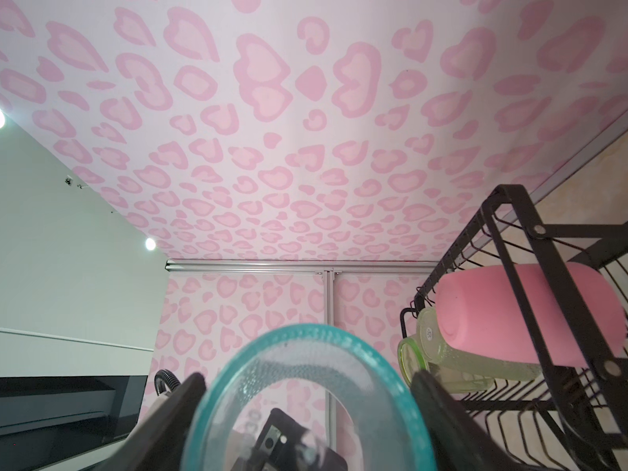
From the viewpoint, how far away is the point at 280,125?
431 millimetres

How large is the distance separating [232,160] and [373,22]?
1.036ft

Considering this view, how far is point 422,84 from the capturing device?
0.363 meters

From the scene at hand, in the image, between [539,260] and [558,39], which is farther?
[558,39]

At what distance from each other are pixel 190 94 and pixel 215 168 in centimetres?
15.6

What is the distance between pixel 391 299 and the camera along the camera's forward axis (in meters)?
0.863

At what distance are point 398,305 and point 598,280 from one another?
0.682 meters

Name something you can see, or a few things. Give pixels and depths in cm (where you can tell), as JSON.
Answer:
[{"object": "upturned pink cup", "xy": [480, 313], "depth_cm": 19.9}, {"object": "yellow-green cup", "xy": [462, 358]}]

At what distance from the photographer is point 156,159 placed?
507mm

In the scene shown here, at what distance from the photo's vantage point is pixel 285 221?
27.01 inches

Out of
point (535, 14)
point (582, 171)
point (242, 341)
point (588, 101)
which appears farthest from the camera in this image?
point (242, 341)

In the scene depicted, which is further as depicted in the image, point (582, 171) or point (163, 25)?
point (582, 171)

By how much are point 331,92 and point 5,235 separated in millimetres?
1848

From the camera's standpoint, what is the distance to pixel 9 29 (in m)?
0.318

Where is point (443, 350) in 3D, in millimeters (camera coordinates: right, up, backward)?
(129, -108, -267)

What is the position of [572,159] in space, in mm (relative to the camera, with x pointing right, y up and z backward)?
(437, 121, -459)

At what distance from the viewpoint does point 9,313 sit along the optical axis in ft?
4.287

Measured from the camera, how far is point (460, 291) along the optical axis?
0.709 feet
